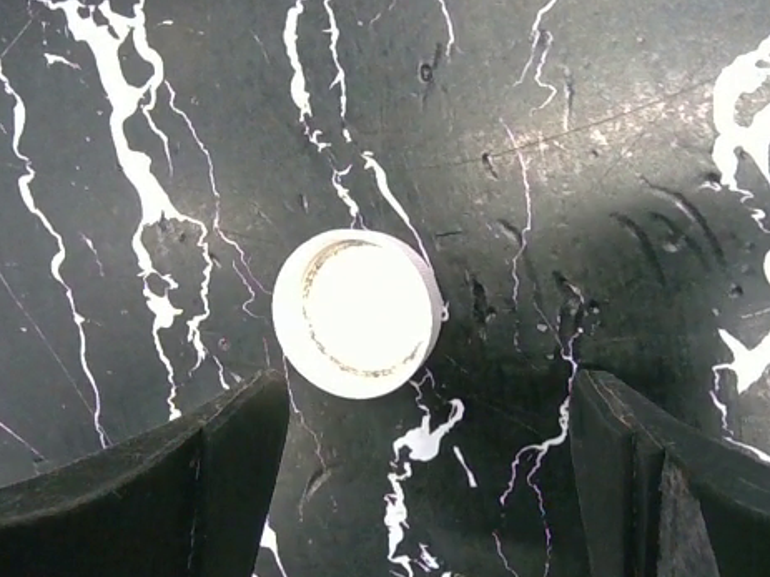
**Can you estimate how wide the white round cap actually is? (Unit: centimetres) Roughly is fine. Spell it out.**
Four centimetres

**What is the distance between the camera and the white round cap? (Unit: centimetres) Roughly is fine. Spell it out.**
Sixteen centimetres

